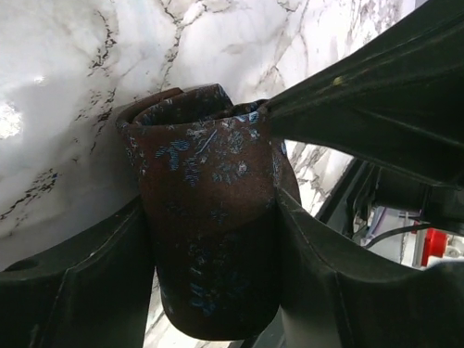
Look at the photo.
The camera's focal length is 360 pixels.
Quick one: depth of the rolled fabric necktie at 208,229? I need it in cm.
approx. 11.3 cm
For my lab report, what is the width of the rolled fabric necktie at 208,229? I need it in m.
approx. 0.043 m
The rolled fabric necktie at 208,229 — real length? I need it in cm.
approx. 9.3 cm
